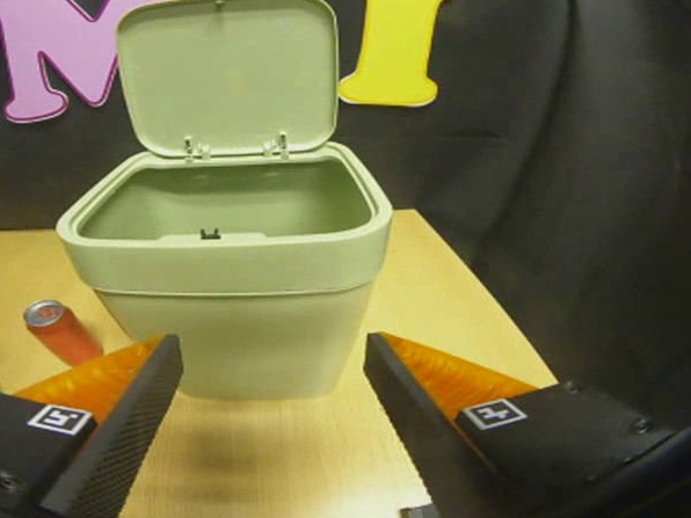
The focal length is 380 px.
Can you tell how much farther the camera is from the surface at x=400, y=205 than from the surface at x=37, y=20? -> 52.9 centimetres
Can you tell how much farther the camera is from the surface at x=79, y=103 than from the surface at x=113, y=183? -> 13.1 centimetres
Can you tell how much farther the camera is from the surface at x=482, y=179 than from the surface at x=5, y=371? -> 43.7 centimetres
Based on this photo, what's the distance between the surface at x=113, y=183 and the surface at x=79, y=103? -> 29.7 centimetres
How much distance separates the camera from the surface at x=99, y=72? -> 35.6 centimetres
